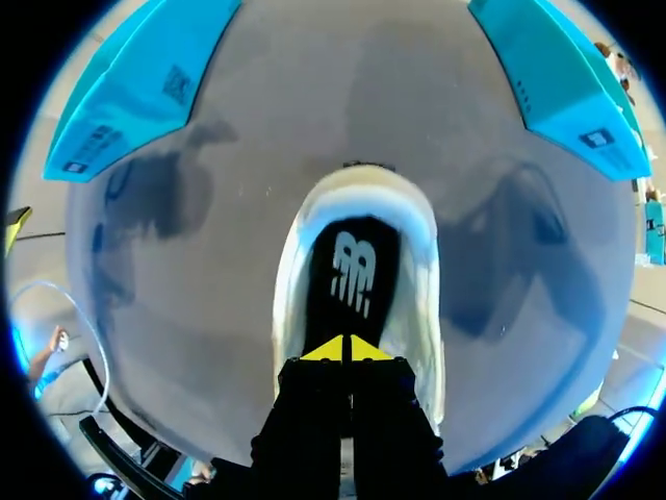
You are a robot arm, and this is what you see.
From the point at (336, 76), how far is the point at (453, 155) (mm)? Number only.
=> 141
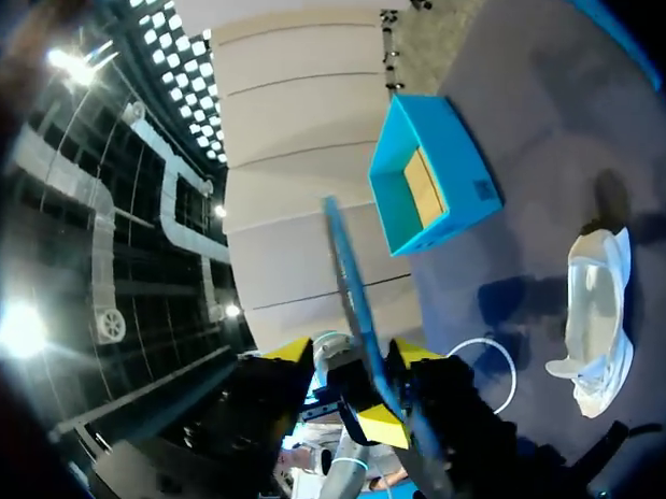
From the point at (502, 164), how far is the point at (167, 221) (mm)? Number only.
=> 5722
